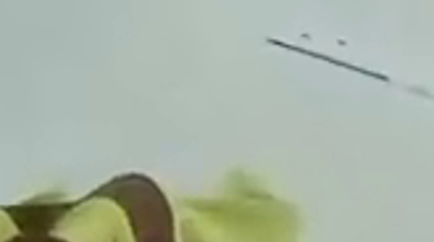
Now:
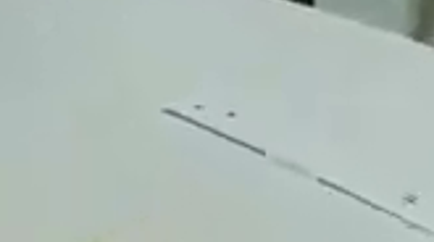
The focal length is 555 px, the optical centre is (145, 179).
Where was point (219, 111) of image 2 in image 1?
[328, 40]
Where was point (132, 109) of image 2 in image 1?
[235, 43]
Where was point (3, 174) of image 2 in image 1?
[104, 111]
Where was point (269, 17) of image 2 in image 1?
out of view
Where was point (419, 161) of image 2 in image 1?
out of view
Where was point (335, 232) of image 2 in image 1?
out of view
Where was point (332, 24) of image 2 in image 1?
out of view
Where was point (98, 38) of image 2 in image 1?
out of view
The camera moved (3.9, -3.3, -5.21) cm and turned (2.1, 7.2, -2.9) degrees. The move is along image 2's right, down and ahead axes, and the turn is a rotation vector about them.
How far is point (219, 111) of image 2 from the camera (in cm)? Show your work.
In image 1: (328, 40)
Lens distortion: too large to triangulate
Depth ≈ 56.4 cm
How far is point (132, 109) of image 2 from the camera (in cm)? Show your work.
In image 1: (235, 43)
Lens distortion: too large to triangulate
Depth ≈ 55.7 cm
